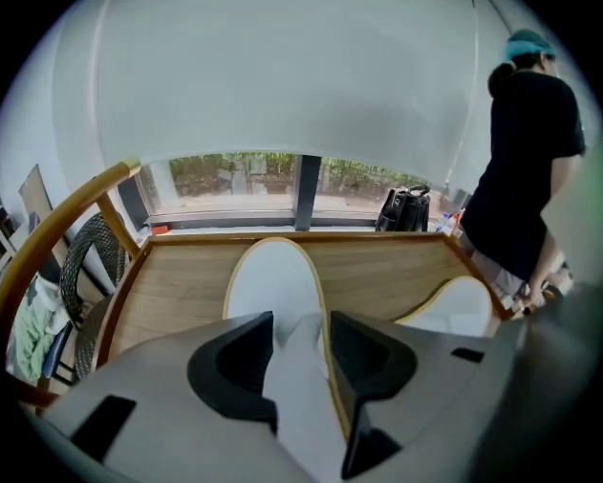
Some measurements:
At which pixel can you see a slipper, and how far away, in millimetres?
[270, 279], 138 mm
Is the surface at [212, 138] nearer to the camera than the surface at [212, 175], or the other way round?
The surface at [212, 138].
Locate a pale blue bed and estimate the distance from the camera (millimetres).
I don't see any pale blue bed in this image.
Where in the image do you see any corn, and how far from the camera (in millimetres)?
This photo doesn't show any corn.
